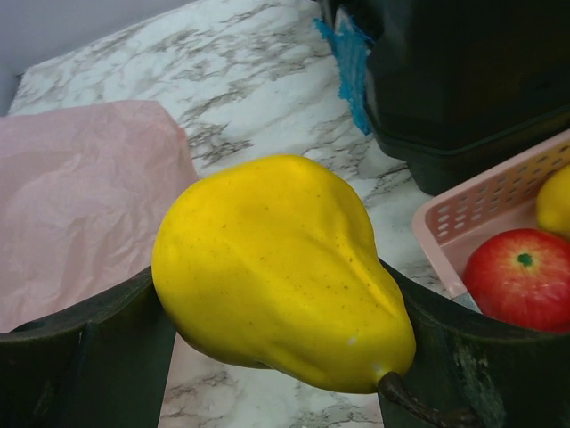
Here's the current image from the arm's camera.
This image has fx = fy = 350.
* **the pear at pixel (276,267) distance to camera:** 87 millimeters.
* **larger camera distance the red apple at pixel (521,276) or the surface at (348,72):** The surface at (348,72).
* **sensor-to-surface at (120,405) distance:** 88 millimeters.
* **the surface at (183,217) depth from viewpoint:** 100 millimeters.
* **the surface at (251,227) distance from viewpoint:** 93 millimeters.
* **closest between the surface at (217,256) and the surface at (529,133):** The surface at (217,256).
